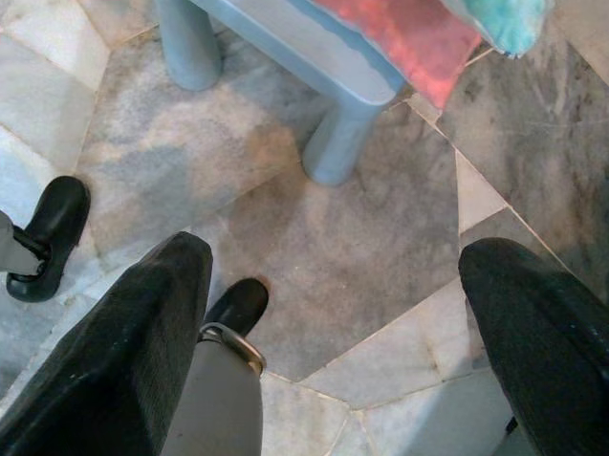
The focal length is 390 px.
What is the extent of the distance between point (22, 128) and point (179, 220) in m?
0.28

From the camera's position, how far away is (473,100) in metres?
0.71

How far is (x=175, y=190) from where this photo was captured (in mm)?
625

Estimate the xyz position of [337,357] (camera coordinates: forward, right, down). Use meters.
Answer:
(0.647, 0.054, 0.214)

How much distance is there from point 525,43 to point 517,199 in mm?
547

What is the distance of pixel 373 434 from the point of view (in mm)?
649

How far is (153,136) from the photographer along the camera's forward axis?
625 mm

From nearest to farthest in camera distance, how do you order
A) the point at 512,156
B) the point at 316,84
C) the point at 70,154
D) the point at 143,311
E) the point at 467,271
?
the point at 143,311 → the point at 467,271 → the point at 316,84 → the point at 70,154 → the point at 512,156

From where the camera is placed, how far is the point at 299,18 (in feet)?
1.13

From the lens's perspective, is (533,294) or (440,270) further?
(440,270)

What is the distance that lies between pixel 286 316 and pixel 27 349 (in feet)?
1.28

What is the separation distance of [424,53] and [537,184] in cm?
54.7

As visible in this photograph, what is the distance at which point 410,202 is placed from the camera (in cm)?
67.9

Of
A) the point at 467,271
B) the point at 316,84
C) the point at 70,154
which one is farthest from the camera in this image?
the point at 70,154

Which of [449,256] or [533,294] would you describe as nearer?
[533,294]

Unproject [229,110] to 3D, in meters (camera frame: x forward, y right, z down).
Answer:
(0.642, -0.123, -0.194)

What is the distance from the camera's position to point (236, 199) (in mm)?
638

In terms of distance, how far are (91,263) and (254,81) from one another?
1.284ft

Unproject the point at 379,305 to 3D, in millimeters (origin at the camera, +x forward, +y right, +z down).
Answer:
(660, 126, 132)

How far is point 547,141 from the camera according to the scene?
0.73m

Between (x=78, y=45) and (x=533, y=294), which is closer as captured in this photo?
(x=533, y=294)

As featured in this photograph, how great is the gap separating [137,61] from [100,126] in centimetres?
12.1

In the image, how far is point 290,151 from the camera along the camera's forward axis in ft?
2.14
